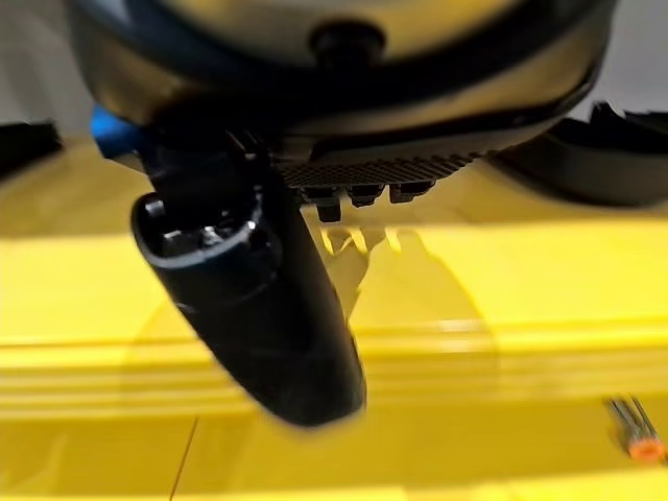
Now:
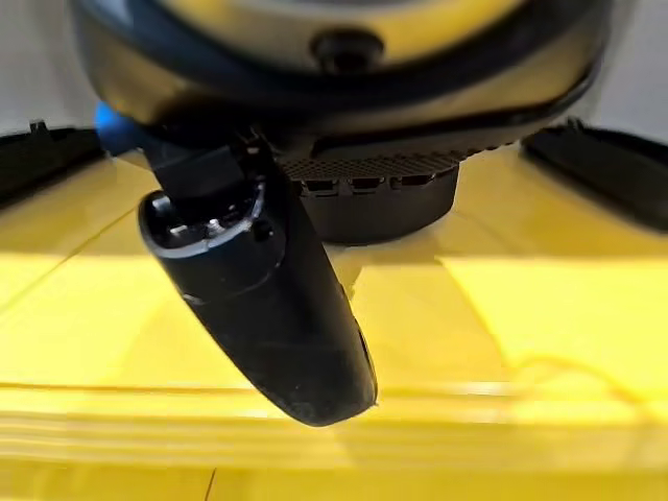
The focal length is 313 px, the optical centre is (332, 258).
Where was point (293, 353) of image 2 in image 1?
on the gripper
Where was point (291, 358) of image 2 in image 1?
on the gripper
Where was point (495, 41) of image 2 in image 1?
on the gripper
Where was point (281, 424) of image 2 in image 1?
hidden
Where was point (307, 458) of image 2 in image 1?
hidden
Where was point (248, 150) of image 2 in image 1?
on the gripper
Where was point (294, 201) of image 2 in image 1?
on the gripper
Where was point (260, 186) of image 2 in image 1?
on the gripper
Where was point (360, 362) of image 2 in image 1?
on the gripper
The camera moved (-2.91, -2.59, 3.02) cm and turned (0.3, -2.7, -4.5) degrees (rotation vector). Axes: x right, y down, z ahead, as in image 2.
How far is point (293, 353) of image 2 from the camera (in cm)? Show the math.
Same point in image 1: it moves with the camera, so can't triangulate
Estimated depth ≈ 7.0 cm
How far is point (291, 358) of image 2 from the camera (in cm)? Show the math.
Same point in image 1: it moves with the camera, so can't triangulate
Estimated depth ≈ 7.1 cm
